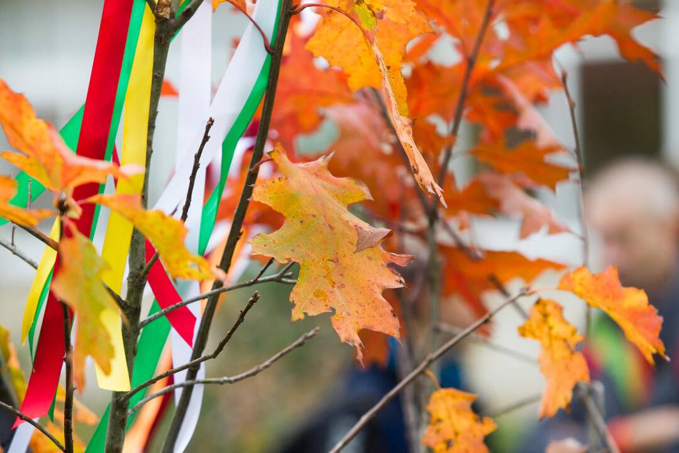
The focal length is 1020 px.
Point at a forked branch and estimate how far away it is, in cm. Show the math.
Position in the image: (204, 357)
Edges: (128, 399), (259, 298)
Size in the image = sqrt((259 - 128)**2 + (399 - 298)**2) = 165 px
Physical size ~ 11.5 cm
Depth = focal length * physical size / size in the image = 1020 * 11.5 / 165 = 71.1 cm
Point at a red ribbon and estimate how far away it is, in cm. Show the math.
Position in the image: (169, 297)
Edges: (146, 241), (192, 346)
Size in the image = sqrt((192 - 146)**2 + (346 - 241)**2) = 115 px
Physical size ~ 9.2 cm
Depth = focal length * physical size / size in the image = 1020 * 9.2 / 115 = 81.6 cm
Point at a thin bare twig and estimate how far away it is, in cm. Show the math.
Position in the image: (236, 221)
Edges: (171, 452), (290, 0)
Size in the image = sqrt((290 - 171)**2 + (452 - 0)**2) = 467 px
Physical size ~ 37.5 cm
Depth = focal length * physical size / size in the image = 1020 * 37.5 / 467 = 81.9 cm
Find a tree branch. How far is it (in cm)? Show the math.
Position in the image: (581, 186)
Edges: (565, 70), (589, 335)
Size in the image = sqrt((589 - 565)**2 + (335 - 70)**2) = 266 px
Physical size ~ 26.6 cm
Depth = focal length * physical size / size in the image = 1020 * 26.6 / 266 = 102.0 cm
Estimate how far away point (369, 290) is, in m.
0.761
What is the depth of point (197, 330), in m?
0.858
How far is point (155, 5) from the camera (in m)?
0.770
